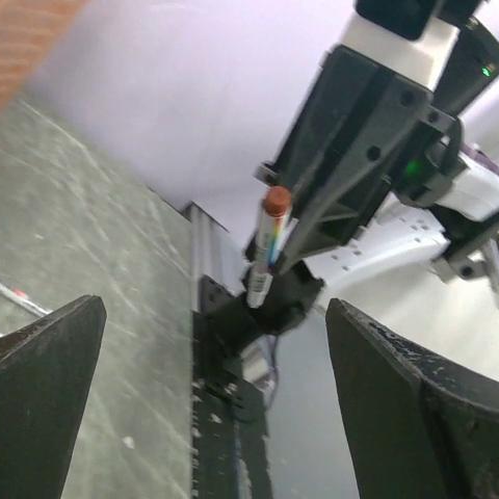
Laterally, the red-brown cap near (277, 202) lies away from the gripper tips by 2.3 cm right.
The approach-axis offset between the TCP and the red-brown cap near (277, 202) is 4.1 cm.
